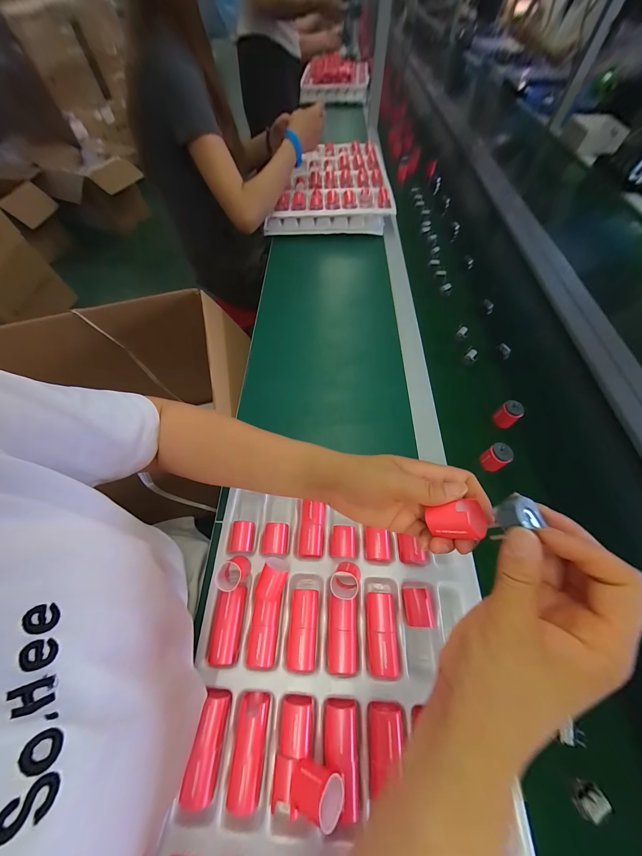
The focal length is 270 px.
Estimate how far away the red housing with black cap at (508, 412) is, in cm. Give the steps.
Endpoints: (495, 425), (520, 403)
Actual size ~ 5.6 cm
Apparent size = sqrt((520 - 495)**2 + (425 - 403)**2) = 33 px
Distance from the camera = focal length * actual size / apparent size = 270 * 5.6 / 33 = 45.8 cm
